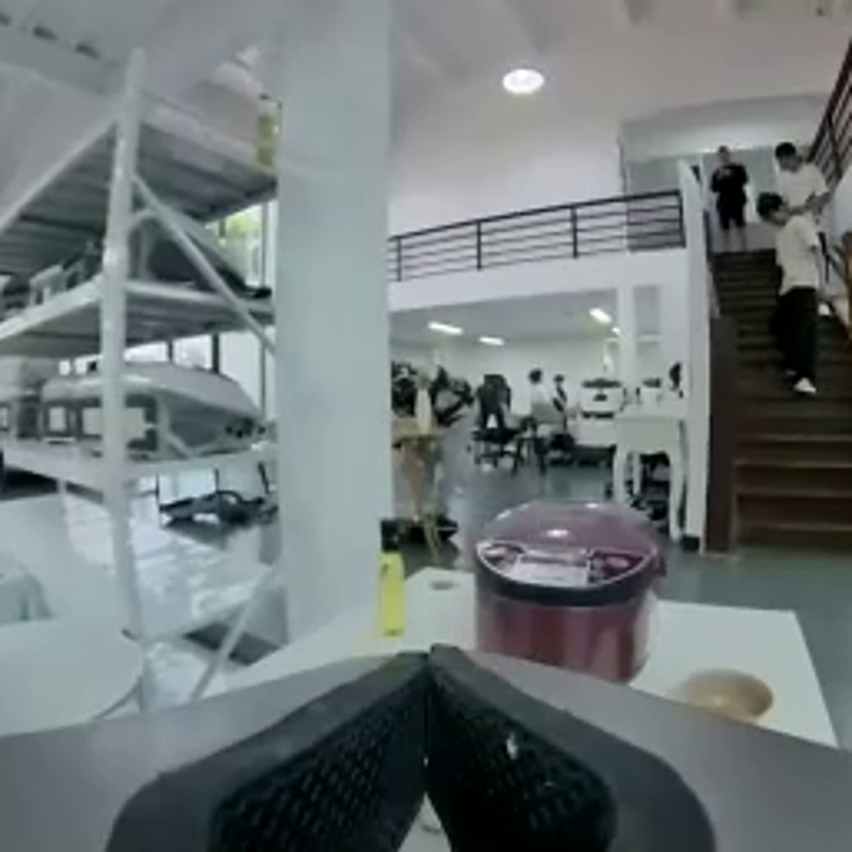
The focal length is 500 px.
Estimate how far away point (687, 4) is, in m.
5.297
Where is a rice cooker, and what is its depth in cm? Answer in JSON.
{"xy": [571, 588], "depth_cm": 53.1}
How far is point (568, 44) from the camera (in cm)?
648.3
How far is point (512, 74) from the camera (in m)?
5.811
